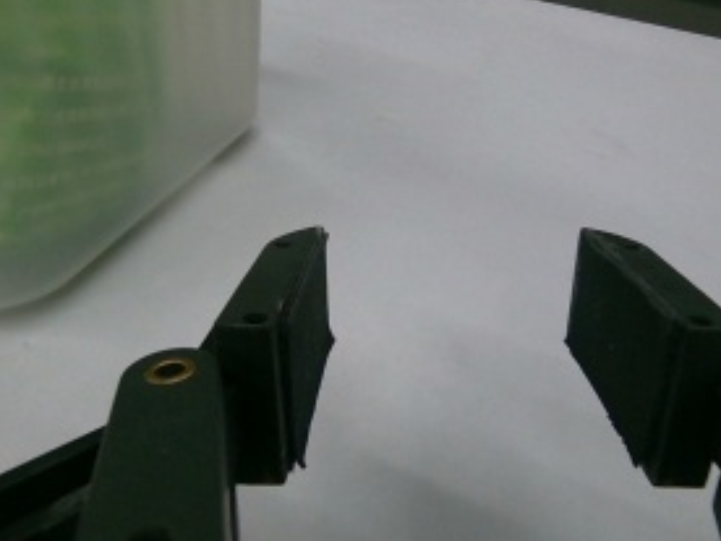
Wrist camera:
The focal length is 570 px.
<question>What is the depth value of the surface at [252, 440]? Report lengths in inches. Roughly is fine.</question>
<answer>About 3 in.</answer>
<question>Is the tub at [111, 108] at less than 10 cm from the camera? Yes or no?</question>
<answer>no</answer>
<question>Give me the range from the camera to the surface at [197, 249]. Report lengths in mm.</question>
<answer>Looks like 180 mm.</answer>
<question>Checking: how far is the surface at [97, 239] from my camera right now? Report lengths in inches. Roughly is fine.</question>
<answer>Roughly 6 in.</answer>
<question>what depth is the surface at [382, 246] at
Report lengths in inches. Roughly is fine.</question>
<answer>The camera is 7 in from the surface at [382, 246].</answer>
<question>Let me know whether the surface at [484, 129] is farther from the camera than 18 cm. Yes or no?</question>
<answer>yes</answer>
